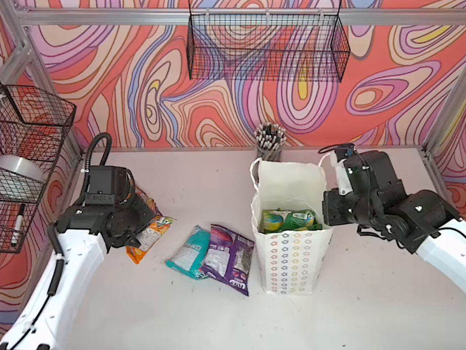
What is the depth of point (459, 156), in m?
1.136
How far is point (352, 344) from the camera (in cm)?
83.7
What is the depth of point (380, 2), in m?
0.931
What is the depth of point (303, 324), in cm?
86.9
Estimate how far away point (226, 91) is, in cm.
112.4
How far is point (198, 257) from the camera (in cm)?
93.2
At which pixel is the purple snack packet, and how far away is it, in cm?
(228, 254), 92.3 cm
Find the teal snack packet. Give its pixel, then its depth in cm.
(191, 260), 93.1 cm
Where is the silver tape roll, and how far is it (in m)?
(10, 176), 0.711 m
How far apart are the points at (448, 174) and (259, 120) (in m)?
0.637
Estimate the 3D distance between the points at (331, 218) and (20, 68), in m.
0.813
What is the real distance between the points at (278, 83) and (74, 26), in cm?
57.6
